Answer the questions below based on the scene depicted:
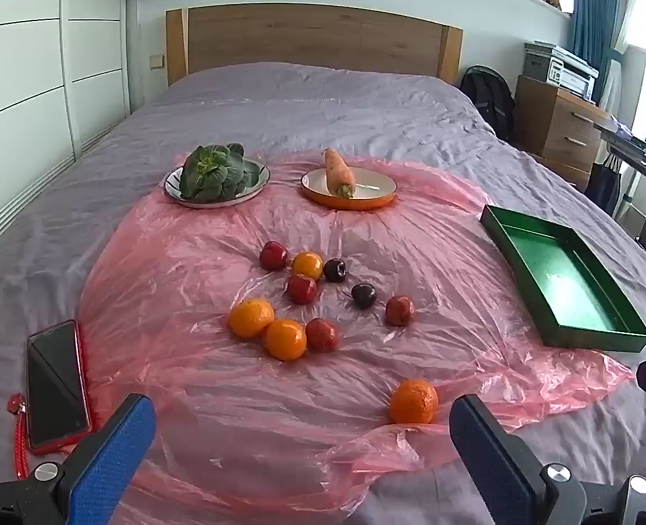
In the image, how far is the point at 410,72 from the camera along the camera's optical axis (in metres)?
1.661

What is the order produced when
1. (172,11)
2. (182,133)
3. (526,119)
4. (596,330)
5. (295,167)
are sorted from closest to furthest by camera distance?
(596,330)
(295,167)
(182,133)
(172,11)
(526,119)

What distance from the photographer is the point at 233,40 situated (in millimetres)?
1501

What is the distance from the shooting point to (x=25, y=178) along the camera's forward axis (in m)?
0.833

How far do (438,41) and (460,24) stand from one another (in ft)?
0.696

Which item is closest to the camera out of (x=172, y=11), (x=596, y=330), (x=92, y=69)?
(x=596, y=330)

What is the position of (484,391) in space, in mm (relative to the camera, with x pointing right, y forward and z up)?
(151, 282, -115)

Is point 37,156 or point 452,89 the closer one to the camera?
point 37,156

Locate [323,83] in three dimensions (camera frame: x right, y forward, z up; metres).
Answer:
(0.014, 1.346, 0.763)

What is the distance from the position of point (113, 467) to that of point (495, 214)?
0.641 metres

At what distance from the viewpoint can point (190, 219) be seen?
461 mm

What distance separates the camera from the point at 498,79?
5.448ft

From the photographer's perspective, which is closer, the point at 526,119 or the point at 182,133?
the point at 182,133

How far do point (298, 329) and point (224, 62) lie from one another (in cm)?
173.5

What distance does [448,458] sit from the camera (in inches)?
8.97

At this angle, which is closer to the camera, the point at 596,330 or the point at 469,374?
the point at 469,374

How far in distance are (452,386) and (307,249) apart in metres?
0.251

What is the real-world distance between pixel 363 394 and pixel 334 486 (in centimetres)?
9.6

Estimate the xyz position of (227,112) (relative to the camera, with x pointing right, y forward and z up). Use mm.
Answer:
(-303, 1039, 496)

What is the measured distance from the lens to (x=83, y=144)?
1198 mm

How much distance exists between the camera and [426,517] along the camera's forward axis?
198 millimetres

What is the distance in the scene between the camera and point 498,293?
40.9 centimetres

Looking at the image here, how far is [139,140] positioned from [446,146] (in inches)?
34.15
